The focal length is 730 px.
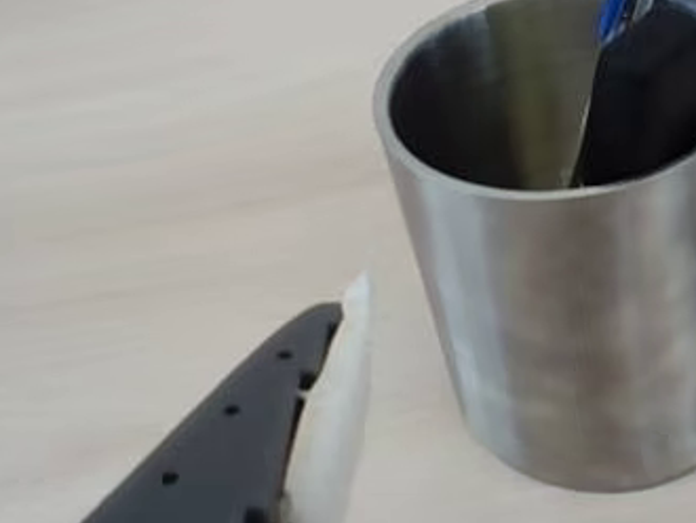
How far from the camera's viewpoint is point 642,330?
0.195 metres

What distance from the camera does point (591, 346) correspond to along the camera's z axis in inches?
7.83

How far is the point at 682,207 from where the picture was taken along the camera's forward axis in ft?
0.580

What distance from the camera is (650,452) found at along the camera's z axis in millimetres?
224

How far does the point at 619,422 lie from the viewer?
21.6 centimetres

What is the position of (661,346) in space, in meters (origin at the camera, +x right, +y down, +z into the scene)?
(0.087, 0.024, 0.200)

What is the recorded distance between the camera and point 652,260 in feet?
0.600

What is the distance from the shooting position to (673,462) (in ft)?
0.753

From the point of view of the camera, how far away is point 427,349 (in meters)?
0.281

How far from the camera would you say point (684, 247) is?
184mm
